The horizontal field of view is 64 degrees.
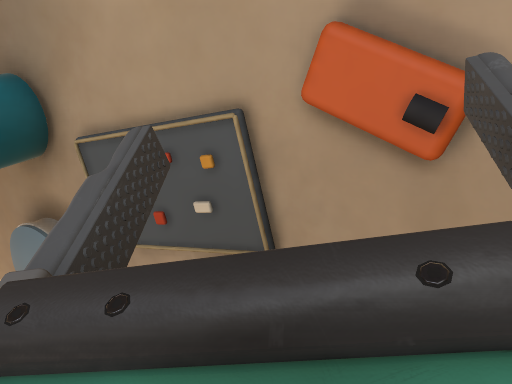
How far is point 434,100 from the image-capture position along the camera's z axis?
0.767 feet

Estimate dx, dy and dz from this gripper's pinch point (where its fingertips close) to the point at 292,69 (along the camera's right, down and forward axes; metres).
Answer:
(0.010, -0.061, 0.143)

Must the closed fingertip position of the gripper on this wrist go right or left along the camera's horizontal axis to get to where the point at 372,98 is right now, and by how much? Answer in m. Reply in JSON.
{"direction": "right", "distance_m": 0.056}

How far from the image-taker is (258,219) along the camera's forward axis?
0.34m

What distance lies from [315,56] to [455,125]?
9.4cm

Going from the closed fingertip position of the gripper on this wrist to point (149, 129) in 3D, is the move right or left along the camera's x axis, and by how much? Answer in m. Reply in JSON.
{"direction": "left", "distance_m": 0.056}

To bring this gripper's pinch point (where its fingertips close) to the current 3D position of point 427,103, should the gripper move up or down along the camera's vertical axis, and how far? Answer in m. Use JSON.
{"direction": "up", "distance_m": 0.023}

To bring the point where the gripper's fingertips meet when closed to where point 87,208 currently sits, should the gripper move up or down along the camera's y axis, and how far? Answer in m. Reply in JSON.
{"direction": "down", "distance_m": 0.032}

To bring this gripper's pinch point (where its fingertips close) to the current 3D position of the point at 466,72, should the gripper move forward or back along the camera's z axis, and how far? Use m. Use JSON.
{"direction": "back", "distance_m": 0.021}

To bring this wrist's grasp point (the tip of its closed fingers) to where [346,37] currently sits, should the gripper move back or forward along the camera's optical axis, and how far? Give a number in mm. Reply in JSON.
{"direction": "forward", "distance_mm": 97}

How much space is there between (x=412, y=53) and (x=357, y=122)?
5.1cm

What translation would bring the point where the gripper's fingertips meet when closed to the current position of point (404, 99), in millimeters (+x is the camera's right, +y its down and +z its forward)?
(72, -28, 92)

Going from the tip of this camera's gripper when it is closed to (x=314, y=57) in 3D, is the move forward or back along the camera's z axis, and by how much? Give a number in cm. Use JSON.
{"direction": "forward", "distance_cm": 11.3}

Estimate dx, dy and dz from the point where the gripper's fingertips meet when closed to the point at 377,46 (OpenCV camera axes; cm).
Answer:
(5.6, -5.8, 9.1)

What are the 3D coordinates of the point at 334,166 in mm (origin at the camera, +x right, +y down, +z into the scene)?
(58, -19, 303)

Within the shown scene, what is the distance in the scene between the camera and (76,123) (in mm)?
440

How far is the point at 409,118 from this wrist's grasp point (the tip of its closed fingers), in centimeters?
11.7

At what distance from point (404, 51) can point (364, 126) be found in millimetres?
49

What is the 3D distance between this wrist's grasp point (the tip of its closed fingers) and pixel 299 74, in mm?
153

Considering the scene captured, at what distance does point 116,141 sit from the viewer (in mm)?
405
